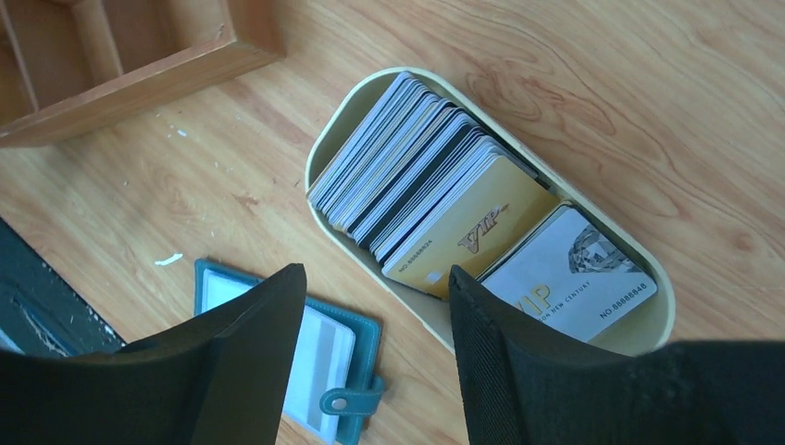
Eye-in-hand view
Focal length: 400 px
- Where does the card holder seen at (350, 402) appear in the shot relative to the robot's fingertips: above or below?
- Below
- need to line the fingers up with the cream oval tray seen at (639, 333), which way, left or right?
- Right
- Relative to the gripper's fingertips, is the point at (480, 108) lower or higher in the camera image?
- Higher
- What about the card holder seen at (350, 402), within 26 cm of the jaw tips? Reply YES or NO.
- YES
